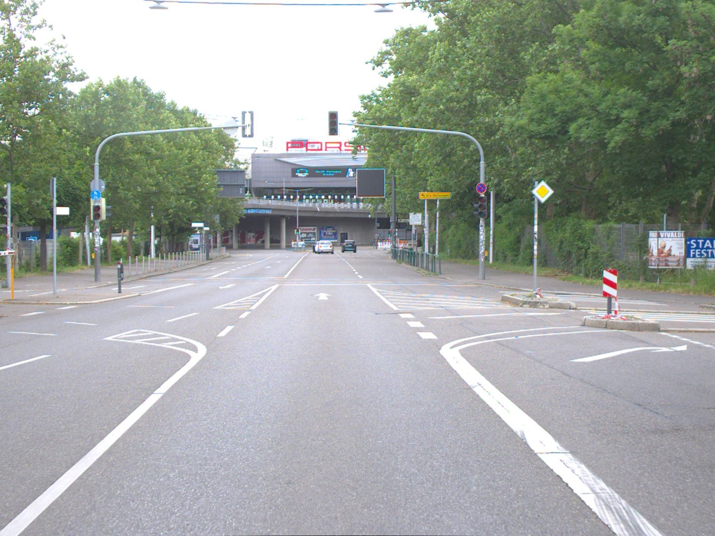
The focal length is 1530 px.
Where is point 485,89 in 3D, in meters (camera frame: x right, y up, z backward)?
(5.45, 7.57, -65.26)

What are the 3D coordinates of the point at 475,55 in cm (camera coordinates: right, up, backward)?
(520, 930, -6749)

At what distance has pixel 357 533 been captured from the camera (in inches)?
316

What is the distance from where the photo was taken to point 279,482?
9.65 metres

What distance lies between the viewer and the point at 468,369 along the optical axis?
17924mm

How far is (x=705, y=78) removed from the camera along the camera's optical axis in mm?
46511

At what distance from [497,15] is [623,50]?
53.8 feet

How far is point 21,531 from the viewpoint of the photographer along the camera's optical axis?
8010mm

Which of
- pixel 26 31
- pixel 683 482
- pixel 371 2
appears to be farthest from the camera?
pixel 26 31

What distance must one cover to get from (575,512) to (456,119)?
58997 millimetres

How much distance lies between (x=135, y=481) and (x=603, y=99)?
132 ft

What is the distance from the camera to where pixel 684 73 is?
1894 inches

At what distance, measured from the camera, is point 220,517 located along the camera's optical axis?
8.48 metres

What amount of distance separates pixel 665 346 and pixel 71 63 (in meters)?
44.3

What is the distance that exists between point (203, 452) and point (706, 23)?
37364 mm

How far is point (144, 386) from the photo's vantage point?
51.8ft

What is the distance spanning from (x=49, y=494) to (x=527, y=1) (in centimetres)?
5917

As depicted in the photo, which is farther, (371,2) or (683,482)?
(371,2)

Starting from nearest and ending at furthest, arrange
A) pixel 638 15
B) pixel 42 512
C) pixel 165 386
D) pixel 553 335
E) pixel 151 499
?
pixel 42 512, pixel 151 499, pixel 165 386, pixel 553 335, pixel 638 15

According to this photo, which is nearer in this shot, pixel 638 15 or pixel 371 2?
pixel 371 2

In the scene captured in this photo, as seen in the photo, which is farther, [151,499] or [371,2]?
[371,2]

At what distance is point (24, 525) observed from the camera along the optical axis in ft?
27.1

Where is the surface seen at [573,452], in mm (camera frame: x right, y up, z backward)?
(1560, -1323, -11074)
